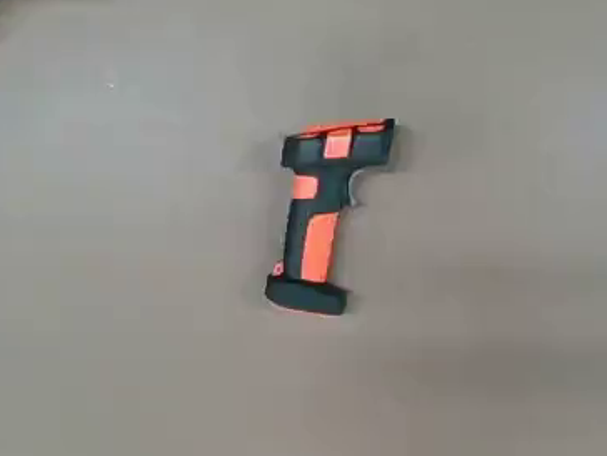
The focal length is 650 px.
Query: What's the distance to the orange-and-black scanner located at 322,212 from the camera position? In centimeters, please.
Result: 61.7 centimeters.
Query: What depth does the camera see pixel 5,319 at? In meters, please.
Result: 0.667 meters.
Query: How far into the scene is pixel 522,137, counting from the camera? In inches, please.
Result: 24.8 inches.
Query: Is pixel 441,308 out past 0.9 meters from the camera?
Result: No.
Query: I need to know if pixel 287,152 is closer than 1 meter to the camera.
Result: Yes.
